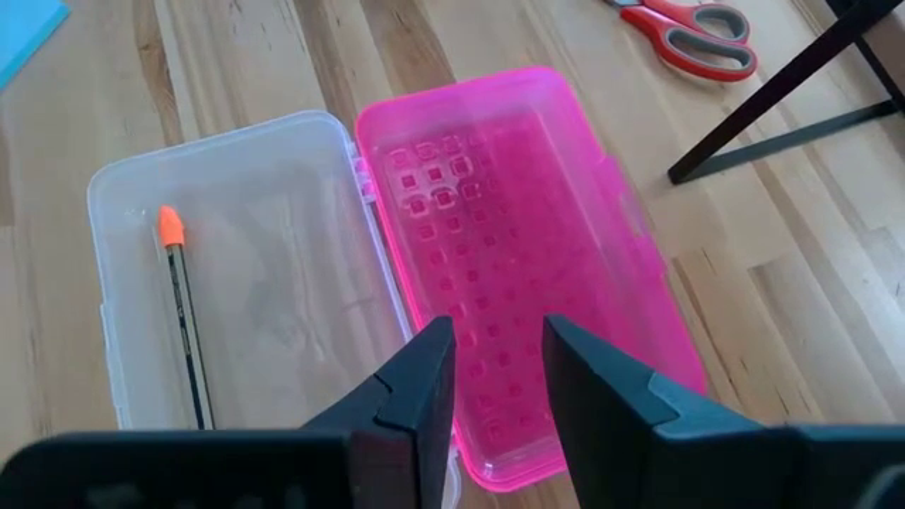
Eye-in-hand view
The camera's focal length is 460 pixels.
Distance from the claw tips to the thin black stand near (789, 77) is estimated at twenty centimetres.
The remaining forward travel before the fingers are even with the orange cap near (171, 231) is fifteen centimetres.
Laterally, the orange cap near (171, 231) lies away from the gripper tips by seventeen centimetres left.
